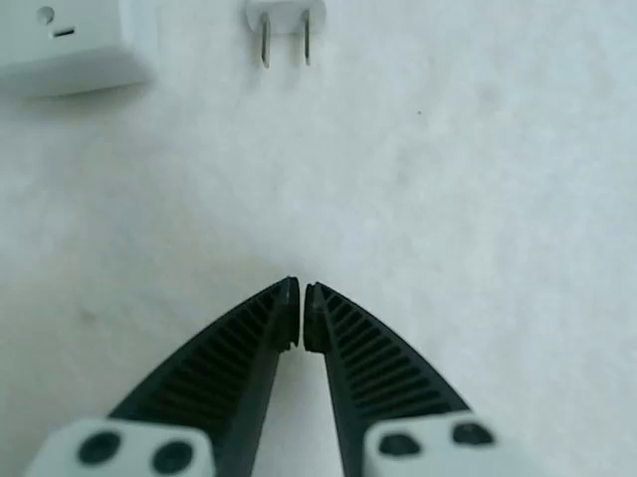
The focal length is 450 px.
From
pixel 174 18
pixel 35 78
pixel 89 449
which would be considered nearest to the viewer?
pixel 89 449

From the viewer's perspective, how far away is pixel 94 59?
127mm

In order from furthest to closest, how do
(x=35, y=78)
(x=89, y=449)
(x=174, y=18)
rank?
(x=174, y=18) → (x=35, y=78) → (x=89, y=449)

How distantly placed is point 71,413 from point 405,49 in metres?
0.162

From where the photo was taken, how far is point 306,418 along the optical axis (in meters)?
0.141

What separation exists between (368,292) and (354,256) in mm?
12

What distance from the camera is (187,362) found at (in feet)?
0.322

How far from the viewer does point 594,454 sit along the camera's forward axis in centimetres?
14.0

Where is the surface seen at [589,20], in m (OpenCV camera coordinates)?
(0.086, -0.072, 0.148)

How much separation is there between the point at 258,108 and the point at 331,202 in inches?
1.57

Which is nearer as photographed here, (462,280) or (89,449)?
(89,449)

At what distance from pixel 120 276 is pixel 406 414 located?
0.105 metres

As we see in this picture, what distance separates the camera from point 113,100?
0.150 meters

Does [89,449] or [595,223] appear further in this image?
[595,223]

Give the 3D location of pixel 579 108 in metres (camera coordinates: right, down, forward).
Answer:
(0.081, -0.042, 0.146)

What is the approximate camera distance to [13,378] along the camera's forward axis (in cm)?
14.5

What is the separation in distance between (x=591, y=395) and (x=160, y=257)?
5.67 inches

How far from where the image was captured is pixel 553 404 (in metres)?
0.141

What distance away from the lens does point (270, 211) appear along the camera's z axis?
5.80 inches

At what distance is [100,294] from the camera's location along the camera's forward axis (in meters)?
0.148

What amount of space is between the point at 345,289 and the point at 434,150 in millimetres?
54

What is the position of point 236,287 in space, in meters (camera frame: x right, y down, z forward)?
(-0.030, 0.016, 0.146)

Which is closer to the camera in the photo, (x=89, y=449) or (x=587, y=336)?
(x=89, y=449)
